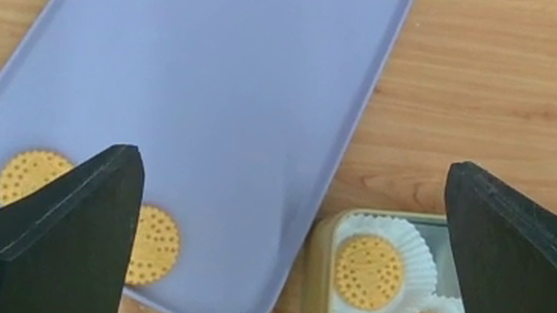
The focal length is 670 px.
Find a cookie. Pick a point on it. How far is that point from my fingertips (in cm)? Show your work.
Where the fingertips would meet: at (290, 167), depth: about 14.9 cm
Cookie: at (158, 243), depth: about 41.1 cm
Forward = object depth - fingertip depth = 41.1 - 14.9 = 26.2 cm
Right of the fingertips: about -8.3 cm
Down from the fingertips: about 8.0 cm
Total distance = sqrt(forward^2 + right^2 + down^2) = sqrt(26.2^2 + (-8.3)^2 + 8.0^2) = 28.6 cm
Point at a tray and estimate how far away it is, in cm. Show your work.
Position in the image: (203, 51)
Opposite edges: (46, 5), (339, 158)
Span in the image = sqrt((339 - 46)^2 + (158 - 5)^2) = 331 px
Actual span: about 22.3 cm
Distance = focal length * actual span / span in the image = 670 * 22.3 / 331 = 45.1 cm
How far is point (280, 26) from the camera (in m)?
0.480
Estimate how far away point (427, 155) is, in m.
0.488
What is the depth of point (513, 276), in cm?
10.2
